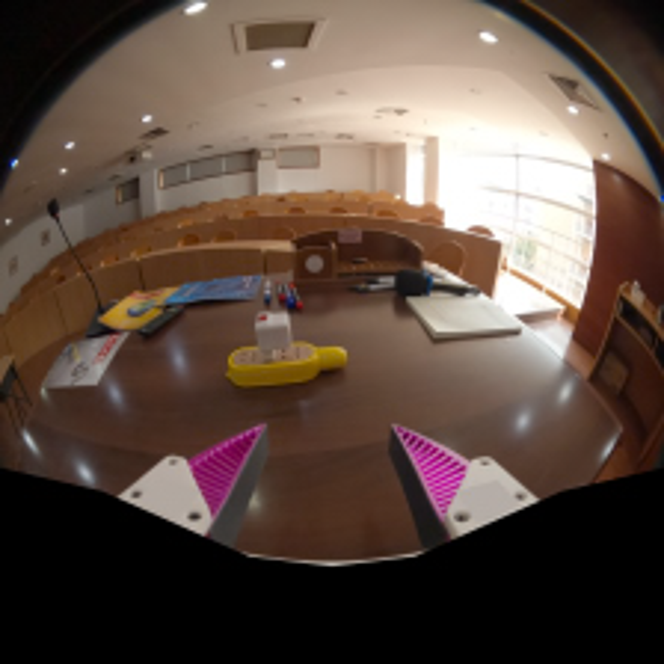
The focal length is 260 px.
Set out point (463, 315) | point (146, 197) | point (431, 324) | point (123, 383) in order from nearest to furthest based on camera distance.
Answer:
point (123, 383), point (431, 324), point (463, 315), point (146, 197)

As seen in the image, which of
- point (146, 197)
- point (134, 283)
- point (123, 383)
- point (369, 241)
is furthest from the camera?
point (146, 197)

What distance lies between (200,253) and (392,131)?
4.61m

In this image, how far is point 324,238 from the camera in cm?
78.4

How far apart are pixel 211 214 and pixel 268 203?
1140 millimetres

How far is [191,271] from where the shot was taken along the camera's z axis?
2.23 metres

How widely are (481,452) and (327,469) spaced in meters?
0.19

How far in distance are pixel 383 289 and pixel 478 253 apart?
2.17 m

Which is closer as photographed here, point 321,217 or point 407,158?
point 321,217

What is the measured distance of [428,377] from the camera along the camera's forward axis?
385 mm

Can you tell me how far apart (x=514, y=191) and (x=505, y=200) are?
12.61 inches

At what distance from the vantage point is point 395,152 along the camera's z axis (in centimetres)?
557.5

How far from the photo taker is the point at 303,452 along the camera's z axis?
0.28 meters

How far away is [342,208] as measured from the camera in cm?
357.3

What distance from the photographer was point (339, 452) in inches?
10.83

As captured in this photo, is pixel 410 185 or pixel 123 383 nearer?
pixel 123 383

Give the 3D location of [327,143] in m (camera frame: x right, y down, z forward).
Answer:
(-0.131, -5.014, 5.613)

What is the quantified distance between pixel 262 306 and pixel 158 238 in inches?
154.56

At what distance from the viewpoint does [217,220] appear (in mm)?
3131

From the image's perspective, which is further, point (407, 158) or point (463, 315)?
point (407, 158)

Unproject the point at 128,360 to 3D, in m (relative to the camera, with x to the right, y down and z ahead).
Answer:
(-0.428, 0.061, 0.415)

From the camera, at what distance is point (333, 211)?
3619mm

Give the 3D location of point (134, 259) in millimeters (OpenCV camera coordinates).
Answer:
(-2222, -806, 2187)
